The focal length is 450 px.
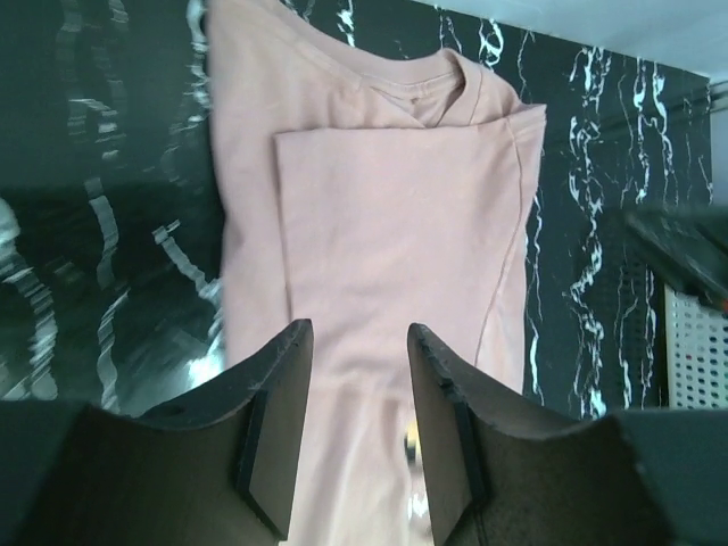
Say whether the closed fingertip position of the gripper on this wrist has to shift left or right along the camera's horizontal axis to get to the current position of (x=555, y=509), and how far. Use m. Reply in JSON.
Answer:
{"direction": "right", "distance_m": 0.021}

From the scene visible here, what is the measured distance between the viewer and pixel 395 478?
30.5 cm

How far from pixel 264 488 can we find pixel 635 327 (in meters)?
0.49

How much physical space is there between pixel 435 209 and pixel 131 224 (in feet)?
0.64

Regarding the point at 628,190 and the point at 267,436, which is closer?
the point at 267,436

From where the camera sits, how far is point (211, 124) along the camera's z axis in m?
0.25

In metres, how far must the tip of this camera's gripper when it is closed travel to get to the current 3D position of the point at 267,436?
0.07

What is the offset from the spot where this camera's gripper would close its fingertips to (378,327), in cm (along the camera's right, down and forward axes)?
(1.0, 1.3, 14.3)

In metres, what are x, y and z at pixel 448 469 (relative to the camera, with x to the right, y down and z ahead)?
(0.015, 0.034, 0.078)

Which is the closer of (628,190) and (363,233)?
(363,233)

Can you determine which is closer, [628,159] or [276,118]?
[276,118]

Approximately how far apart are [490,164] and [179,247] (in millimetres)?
231

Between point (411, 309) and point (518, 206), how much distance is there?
0.12 meters

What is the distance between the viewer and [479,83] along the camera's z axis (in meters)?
0.33

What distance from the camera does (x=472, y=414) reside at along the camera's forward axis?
0.07 meters

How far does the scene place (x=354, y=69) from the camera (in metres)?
0.29

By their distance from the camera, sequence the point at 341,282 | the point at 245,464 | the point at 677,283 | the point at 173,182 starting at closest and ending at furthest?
the point at 245,464 < the point at 173,182 < the point at 341,282 < the point at 677,283

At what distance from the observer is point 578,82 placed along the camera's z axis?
414mm

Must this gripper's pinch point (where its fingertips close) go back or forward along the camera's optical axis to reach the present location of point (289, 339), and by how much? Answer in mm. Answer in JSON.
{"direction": "back", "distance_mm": 28}

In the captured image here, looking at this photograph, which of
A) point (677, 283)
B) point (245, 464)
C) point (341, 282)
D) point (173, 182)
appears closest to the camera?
point (245, 464)

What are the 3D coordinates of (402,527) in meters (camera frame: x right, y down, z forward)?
(0.026, 0.176, 0.310)

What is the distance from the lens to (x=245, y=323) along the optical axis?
0.838 feet

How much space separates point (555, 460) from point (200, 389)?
6.8cm

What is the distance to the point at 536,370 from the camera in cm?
39.1

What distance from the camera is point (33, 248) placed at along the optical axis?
0.21 m

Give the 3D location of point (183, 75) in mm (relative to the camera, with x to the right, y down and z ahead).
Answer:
(-100, -111, 242)
